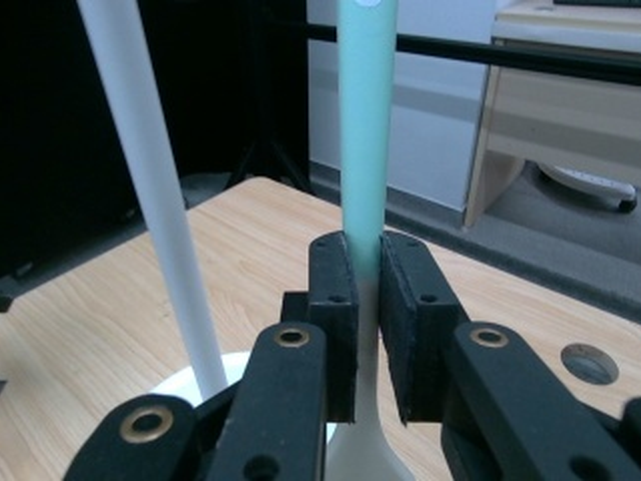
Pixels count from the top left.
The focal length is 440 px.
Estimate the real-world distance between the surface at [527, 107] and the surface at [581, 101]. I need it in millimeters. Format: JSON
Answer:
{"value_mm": 144}
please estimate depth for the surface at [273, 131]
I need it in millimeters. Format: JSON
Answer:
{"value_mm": 1594}
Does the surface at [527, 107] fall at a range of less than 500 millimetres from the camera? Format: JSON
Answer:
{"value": false}
